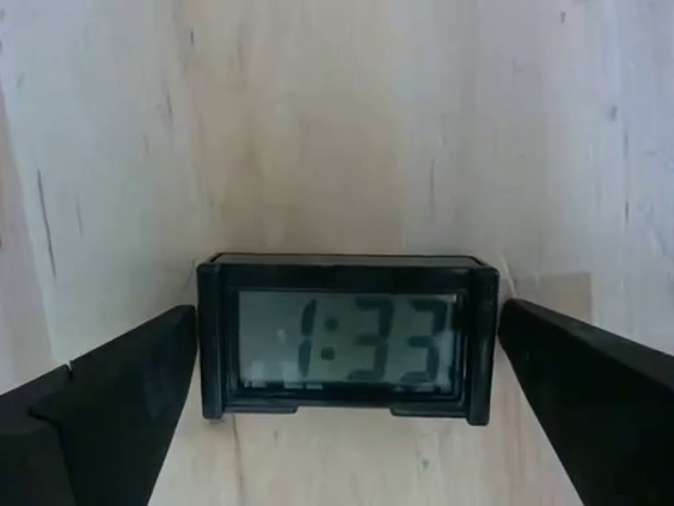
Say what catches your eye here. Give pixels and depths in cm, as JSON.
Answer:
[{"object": "clock", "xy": [346, 338], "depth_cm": 9.8}]

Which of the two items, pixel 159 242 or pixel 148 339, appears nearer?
pixel 148 339

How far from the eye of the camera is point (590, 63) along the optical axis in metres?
0.10

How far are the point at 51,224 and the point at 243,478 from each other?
0.256ft

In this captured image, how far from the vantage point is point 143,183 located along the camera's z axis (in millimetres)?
101

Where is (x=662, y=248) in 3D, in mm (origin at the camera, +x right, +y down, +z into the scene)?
(73, -1, 104)

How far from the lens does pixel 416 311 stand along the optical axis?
0.321ft

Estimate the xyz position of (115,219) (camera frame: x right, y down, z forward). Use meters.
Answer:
(-0.051, -0.008, 0.102)

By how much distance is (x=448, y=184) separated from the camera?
10.1 cm

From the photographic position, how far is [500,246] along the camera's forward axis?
104 millimetres

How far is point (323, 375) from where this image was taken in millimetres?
100

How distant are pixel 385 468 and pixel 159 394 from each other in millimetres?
62

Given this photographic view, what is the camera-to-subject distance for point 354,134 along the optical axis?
0.325 feet

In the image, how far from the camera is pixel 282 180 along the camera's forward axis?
101 millimetres

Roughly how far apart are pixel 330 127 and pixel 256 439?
0.254 ft

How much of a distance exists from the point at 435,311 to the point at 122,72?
0.278 ft

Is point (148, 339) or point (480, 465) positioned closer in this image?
point (148, 339)
